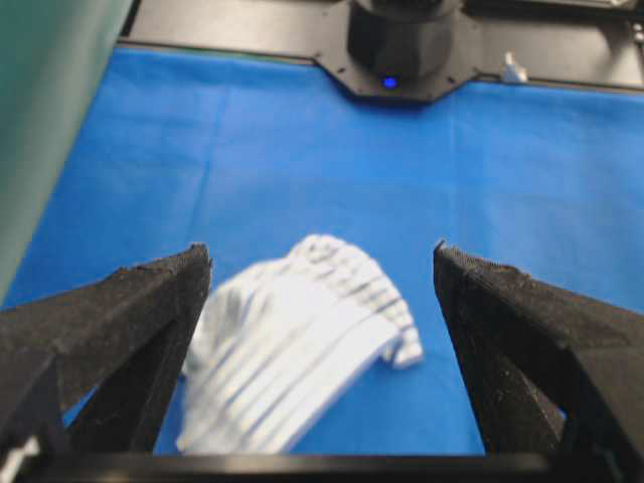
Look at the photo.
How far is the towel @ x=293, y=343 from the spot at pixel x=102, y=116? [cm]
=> The distance is about 39.4 cm.
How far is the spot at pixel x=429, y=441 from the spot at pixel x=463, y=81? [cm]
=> The distance is about 45.1 cm.
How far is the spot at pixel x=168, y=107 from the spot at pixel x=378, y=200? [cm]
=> The distance is about 28.6 cm.
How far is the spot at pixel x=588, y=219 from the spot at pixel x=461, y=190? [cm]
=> The distance is about 13.6 cm.
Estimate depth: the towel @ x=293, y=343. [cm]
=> I'd say 55.4 cm.
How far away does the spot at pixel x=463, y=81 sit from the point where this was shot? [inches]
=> Roughly 30.9 in from the viewpoint.
